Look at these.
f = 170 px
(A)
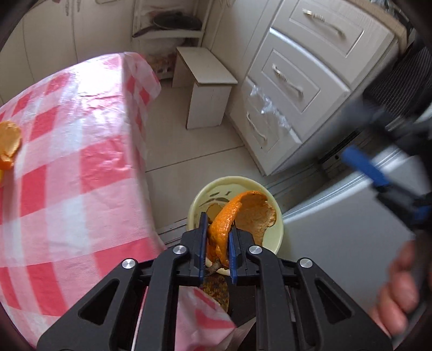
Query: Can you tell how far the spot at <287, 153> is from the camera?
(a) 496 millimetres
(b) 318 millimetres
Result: (a)
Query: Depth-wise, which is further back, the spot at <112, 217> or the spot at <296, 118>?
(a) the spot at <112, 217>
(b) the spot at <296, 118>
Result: (b)
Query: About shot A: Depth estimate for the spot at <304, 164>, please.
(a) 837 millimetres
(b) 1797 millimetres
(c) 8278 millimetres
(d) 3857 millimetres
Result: (a)
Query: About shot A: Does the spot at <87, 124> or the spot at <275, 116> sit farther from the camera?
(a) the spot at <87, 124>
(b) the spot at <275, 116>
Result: (b)
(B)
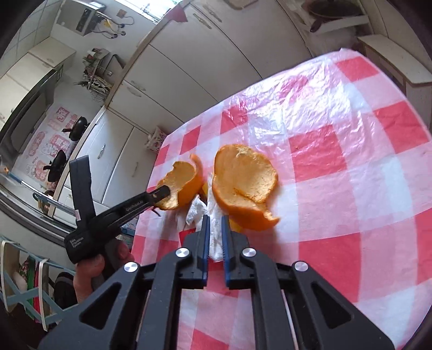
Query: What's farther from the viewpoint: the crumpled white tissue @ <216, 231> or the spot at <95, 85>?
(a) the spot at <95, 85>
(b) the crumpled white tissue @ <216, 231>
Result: (a)
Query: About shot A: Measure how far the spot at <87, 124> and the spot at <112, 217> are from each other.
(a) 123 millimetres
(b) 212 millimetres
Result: (a)
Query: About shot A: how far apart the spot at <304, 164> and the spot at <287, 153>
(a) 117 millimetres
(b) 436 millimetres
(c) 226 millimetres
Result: (b)
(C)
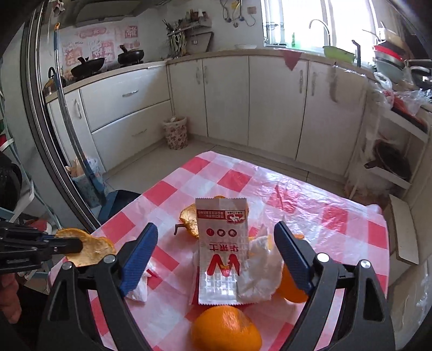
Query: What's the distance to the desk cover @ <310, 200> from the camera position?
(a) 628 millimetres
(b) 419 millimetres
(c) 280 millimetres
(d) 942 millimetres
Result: (c)
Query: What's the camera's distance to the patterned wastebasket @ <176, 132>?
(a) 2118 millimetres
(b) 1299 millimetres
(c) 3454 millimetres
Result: (b)
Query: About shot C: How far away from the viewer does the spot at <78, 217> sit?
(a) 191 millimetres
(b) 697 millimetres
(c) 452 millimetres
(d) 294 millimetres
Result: (c)
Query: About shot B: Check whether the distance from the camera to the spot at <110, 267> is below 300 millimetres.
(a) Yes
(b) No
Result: (a)
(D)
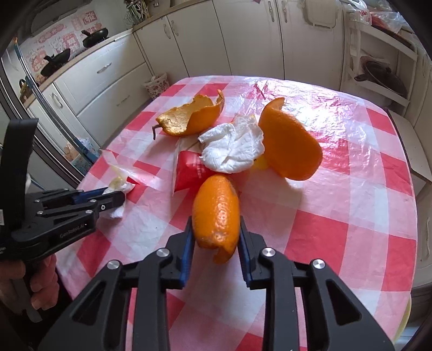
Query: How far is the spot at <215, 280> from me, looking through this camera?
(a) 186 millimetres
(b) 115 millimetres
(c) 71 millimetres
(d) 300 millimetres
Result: (b)
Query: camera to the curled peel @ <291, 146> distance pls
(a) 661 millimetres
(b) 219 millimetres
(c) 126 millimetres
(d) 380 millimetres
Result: (c)
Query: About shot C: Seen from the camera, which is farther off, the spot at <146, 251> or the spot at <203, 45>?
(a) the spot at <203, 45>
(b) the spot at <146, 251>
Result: (a)
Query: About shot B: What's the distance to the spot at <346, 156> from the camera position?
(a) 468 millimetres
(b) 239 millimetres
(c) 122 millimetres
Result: (c)
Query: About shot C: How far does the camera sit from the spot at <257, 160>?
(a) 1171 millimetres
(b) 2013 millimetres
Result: (a)
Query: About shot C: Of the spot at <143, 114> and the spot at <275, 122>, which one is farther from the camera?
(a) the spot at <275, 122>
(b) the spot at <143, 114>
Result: (b)
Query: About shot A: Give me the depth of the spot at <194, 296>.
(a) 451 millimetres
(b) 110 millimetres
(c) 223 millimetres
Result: (c)
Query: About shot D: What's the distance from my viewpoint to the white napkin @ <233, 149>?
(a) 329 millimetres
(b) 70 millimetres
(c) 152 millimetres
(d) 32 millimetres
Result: (c)
